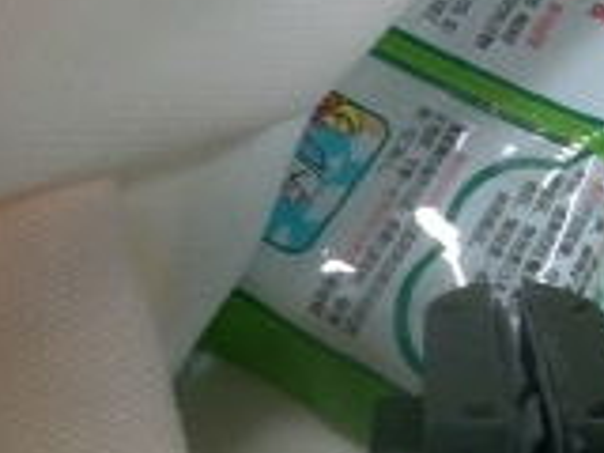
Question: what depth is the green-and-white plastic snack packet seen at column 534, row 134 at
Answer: 12.3 cm

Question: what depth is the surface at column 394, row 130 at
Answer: 12.6 cm

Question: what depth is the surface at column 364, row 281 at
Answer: 11.5 cm

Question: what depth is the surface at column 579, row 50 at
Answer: 12.9 cm

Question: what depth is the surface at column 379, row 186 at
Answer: 12.2 cm

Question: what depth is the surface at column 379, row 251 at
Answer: 11.7 cm

